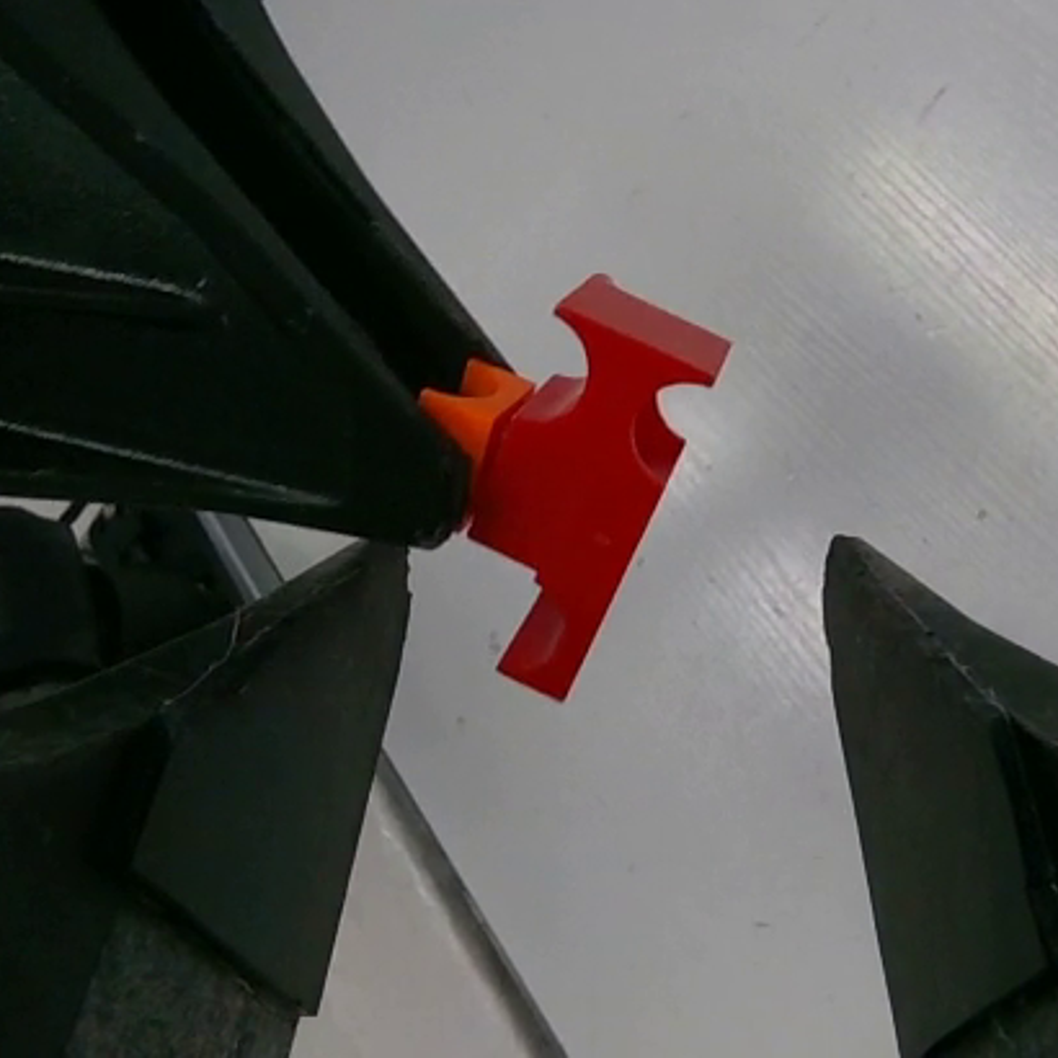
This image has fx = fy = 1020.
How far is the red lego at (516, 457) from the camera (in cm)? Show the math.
Real size ~ 2.8 cm
Endpoints: (440, 422), (648, 519)
Size in pixels = sqrt((648 - 440)**2 + (519 - 422)**2) = 230 px
Distance from the camera = focal length * real size / size in pixels = 1020 * 2.8 / 230 = 12.4 cm
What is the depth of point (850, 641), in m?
0.129
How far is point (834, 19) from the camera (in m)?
0.418
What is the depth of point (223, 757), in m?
0.088
